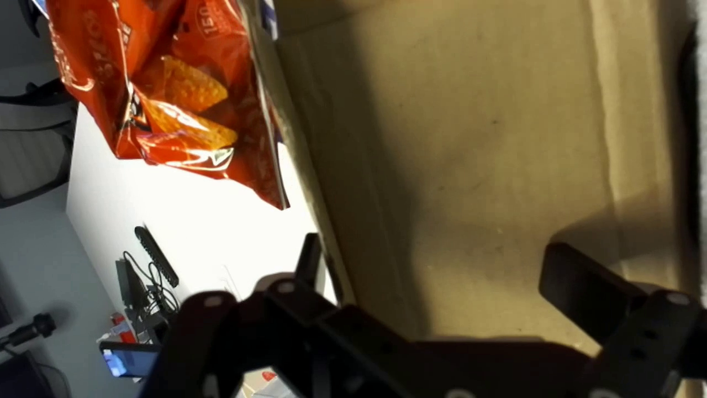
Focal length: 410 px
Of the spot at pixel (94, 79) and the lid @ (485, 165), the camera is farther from the spot at pixel (94, 79).
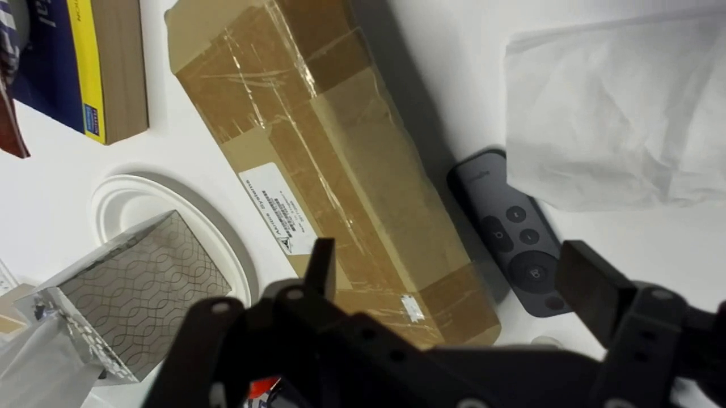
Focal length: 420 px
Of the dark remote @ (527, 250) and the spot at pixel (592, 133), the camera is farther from the dark remote @ (527, 250).
